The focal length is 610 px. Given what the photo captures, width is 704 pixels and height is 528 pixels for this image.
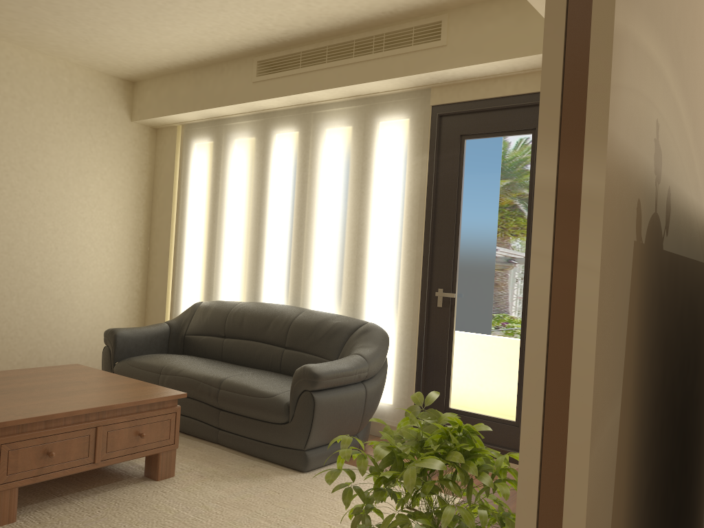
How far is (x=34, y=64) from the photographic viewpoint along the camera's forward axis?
5393 mm

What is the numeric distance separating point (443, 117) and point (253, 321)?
7.01 feet

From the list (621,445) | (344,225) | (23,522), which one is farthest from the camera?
(344,225)

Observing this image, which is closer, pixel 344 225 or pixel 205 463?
pixel 205 463

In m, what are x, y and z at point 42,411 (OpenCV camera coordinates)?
(-1.48, 0.70, 2.91)

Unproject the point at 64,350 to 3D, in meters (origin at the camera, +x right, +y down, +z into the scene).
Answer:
(-2.70, 0.82, 5.73)

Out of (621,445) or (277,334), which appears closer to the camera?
(621,445)

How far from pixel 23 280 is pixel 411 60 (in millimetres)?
3855

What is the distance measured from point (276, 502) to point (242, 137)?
11.3 ft

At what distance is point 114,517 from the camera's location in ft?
9.50

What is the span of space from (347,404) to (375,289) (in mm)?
1057

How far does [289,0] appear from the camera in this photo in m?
4.04

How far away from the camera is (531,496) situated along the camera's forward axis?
98 cm

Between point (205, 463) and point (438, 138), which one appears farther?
point (438, 138)

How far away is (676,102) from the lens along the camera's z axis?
1.37 meters

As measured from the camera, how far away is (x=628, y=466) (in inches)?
45.1

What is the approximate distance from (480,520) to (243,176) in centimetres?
469

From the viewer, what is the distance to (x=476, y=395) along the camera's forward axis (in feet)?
13.7

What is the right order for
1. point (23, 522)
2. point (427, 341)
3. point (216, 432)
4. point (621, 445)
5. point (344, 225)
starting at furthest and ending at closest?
1. point (344, 225)
2. point (427, 341)
3. point (216, 432)
4. point (23, 522)
5. point (621, 445)

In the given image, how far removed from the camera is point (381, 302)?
15.1ft

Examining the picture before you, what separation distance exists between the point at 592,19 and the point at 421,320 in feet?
11.6

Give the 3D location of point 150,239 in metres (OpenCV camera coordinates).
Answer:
(-2.11, -0.26, 6.40)

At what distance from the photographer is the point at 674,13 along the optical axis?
4.30 feet
